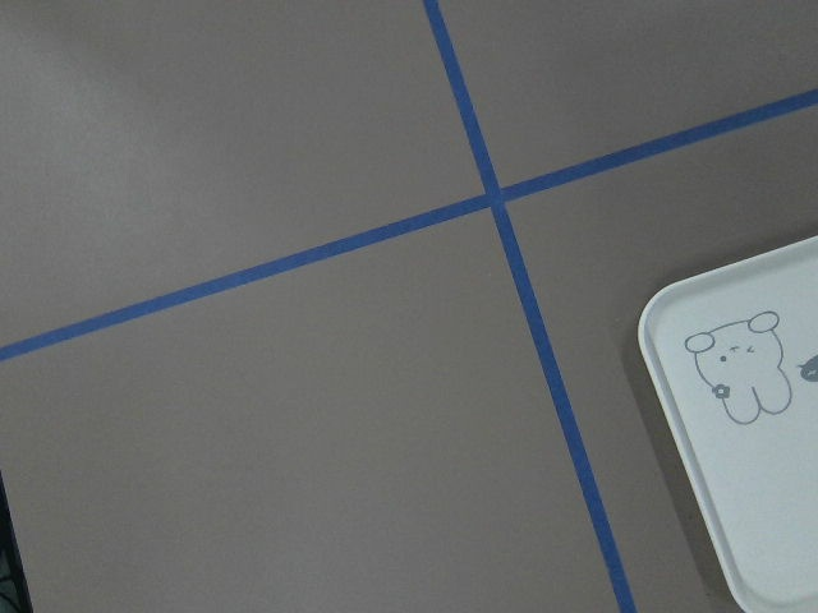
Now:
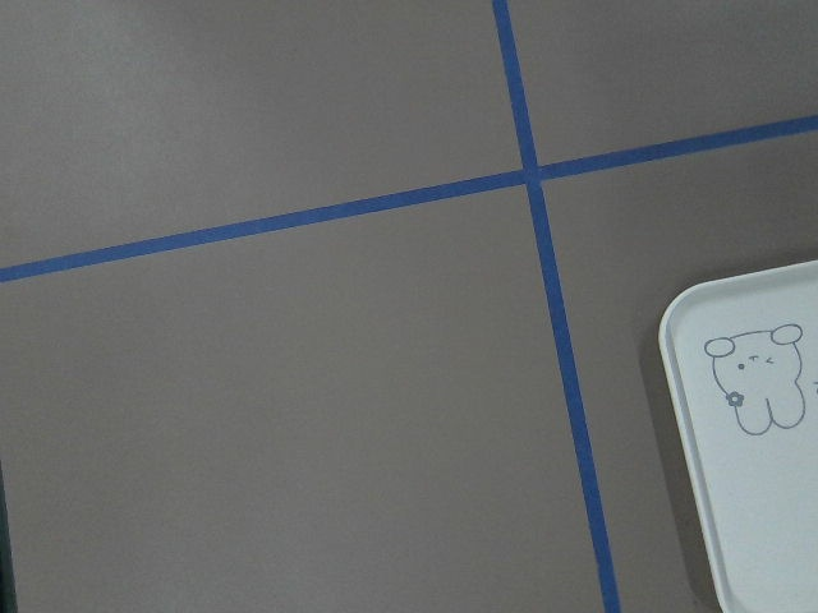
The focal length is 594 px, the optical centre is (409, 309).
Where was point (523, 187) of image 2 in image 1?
[488, 210]
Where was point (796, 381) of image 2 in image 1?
[779, 366]
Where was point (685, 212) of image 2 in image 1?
[649, 214]
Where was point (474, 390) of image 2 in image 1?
[466, 413]
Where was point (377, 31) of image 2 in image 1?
[328, 75]
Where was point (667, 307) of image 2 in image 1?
[643, 309]
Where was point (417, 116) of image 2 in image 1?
[377, 154]
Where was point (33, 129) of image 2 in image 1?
[10, 212]
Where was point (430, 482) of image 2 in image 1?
[434, 508]
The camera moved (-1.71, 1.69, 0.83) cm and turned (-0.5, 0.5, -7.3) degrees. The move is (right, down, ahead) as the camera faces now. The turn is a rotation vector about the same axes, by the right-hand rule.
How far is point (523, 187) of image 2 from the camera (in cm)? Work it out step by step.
Match in image 1: (488, 210)
Lens distortion: small
With the camera's turn undone = (488, 210) rotated by (0.5, -0.5, 7.3) degrees = (495, 215)
Disparity in x = 495 - 523 = -28 px
Pixels from centre = 495 - 409 = 86 px
Depth = (focal length · move right - pixels from centre · move ahead) / disparity = (594 · (-1.71) - 86 · 0.83) / (-28) = (-1015.74 - 71.38) / (-28) = -1087.12 / (-28) = 38.8 cm
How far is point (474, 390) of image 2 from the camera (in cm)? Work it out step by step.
Match in image 1: (466, 413)
Lens distortion: small
With the camera's turn undone = (466, 413) rotated by (0.5, -0.5, 7.3) degrees = (447, 414)
Disparity in x = 447 - 474 = -27 px
Pixels from centre = 447 - 409 = 38 px
Depth = (focal length · move right - pixels from centre · move ahead) / disparity = (594 · (-1.71) - 38 · 0.83) / (-27) = (-1015.74 - 31.54) / (-27) = -1047.28 / (-27) = 38.8 cm
